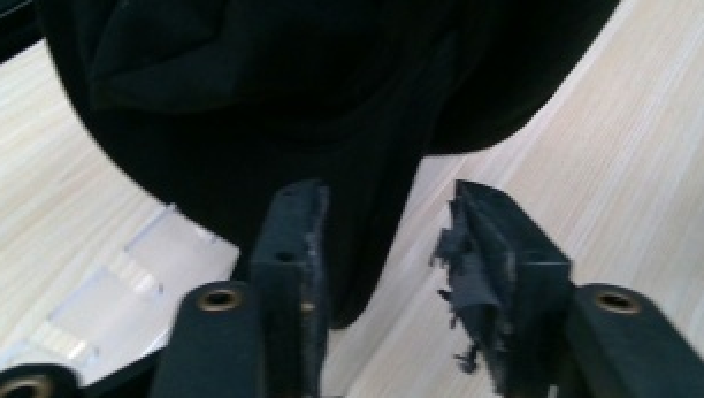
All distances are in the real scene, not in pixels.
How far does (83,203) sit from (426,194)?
0.751ft

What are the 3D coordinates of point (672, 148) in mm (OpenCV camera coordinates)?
(205, -32, 319)

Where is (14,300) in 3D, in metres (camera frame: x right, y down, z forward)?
(-0.201, 0.060, 0.294)

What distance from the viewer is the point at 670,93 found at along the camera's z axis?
0.348 meters

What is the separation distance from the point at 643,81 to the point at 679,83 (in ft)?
0.078

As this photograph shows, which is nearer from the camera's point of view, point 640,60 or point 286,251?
point 286,251

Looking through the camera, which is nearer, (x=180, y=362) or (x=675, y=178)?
(x=180, y=362)

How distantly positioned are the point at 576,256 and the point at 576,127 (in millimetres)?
102

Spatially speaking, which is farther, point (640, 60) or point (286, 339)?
point (640, 60)

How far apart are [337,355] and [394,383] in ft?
0.107

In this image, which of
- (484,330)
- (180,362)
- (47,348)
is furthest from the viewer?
(47,348)

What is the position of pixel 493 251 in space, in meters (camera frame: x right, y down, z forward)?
(0.024, 0.009, 0.086)

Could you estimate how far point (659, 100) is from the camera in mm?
345

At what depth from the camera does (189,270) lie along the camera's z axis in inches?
11.54

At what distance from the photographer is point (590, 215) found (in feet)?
0.966

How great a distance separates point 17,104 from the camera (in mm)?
406

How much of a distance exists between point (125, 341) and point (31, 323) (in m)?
0.064

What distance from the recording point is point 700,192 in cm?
29.7

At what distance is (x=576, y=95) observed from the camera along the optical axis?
355 mm

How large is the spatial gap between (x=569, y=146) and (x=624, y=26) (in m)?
0.146

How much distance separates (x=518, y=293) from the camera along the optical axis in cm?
7.7

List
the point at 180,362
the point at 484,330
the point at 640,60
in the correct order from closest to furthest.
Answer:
the point at 180,362, the point at 484,330, the point at 640,60

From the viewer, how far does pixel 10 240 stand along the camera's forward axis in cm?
32.1
